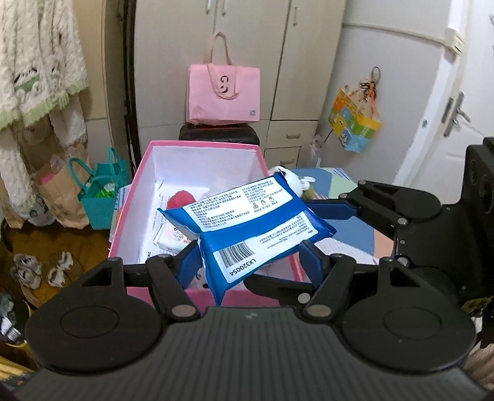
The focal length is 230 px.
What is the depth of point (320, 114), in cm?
128.8
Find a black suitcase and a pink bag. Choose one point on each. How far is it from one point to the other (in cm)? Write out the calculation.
Black suitcase: pixel (234, 133), depth ≈ 97.1 cm
Pink bag: pixel (223, 95), depth ≈ 90.2 cm
Difference across the image ≈ 15.5 cm
Depth difference = 97.1 - 90.2 = 6.9 cm
Distance = √(difference across the image² + depth difference²) = √(15.5² + 6.9²) = 17.0 cm
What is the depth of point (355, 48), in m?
0.932
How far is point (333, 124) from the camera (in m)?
1.064
